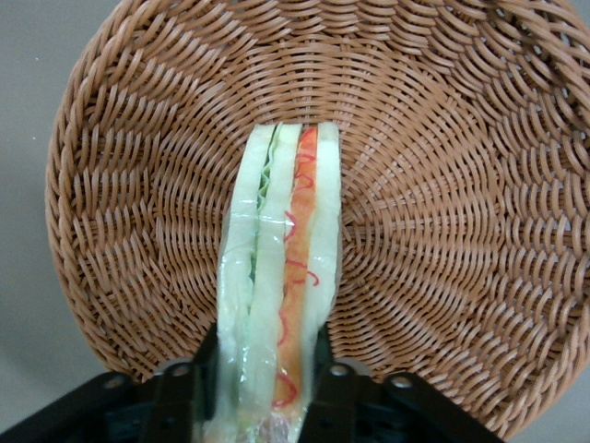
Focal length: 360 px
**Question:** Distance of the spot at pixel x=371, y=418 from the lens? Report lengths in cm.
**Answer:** ~10.5 centimetres.

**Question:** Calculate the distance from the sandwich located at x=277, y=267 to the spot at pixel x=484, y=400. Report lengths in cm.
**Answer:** ~14.7 centimetres.

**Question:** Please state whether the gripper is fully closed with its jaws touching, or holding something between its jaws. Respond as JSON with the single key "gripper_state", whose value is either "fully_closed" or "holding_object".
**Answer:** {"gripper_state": "holding_object"}

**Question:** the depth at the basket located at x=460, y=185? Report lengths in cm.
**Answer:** ~20.2 centimetres.

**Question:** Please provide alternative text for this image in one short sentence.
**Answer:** A black gripper holds a wrapped sandwich above a round woven basket.

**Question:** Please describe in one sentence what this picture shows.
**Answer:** The picture shows a sandwich in clear wrapping, with a band of orange filling marked by red squiggles, held between black gripper jaws over a brown wicker basket on a grey surface.

